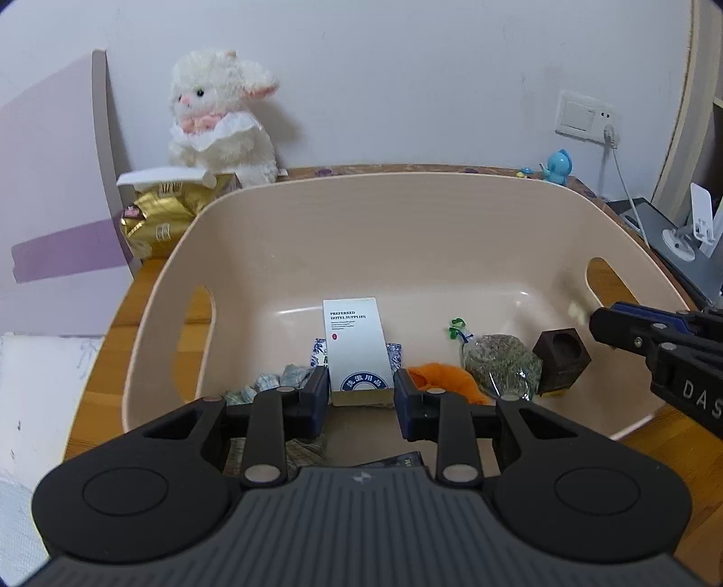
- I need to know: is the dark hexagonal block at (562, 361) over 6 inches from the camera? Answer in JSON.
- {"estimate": true}
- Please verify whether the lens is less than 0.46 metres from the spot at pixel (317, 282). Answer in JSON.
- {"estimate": true}
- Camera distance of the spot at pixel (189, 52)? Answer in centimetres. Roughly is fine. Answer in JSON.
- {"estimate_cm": 37}
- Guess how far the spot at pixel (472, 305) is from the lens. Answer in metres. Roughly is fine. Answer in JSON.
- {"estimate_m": 0.30}
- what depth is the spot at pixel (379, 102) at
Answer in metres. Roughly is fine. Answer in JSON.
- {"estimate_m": 0.48}
